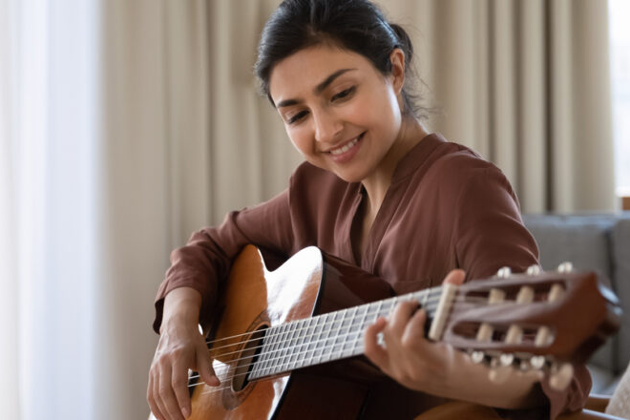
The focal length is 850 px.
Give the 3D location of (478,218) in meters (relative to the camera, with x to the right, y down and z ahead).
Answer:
(0.20, 0.01, 1.04)

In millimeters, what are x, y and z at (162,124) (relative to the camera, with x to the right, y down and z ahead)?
(-511, -288, 2884)

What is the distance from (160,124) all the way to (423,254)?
1.90 metres

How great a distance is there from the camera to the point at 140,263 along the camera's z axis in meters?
2.87

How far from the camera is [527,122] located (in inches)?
114

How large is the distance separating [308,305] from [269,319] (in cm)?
14

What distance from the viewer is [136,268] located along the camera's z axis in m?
2.87

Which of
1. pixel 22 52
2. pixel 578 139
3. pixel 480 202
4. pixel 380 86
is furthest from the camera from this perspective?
pixel 578 139

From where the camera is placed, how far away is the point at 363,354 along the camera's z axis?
38.7 inches

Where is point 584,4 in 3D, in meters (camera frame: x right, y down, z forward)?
(0.93, -0.71, 2.88)

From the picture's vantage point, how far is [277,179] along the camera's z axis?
308cm

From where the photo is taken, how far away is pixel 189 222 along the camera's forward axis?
3.03m

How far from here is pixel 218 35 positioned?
299cm

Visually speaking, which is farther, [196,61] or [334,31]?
[196,61]

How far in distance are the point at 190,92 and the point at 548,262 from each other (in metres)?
1.38

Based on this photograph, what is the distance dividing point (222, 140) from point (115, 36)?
50cm

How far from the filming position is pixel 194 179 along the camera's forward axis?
3013 millimetres

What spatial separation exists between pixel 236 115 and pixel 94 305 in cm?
82

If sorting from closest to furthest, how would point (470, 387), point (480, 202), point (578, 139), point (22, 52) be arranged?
point (470, 387) < point (480, 202) < point (22, 52) < point (578, 139)

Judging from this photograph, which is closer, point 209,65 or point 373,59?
point 373,59

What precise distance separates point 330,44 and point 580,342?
0.67m

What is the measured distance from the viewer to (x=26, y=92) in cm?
240

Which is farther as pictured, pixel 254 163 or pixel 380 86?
pixel 254 163
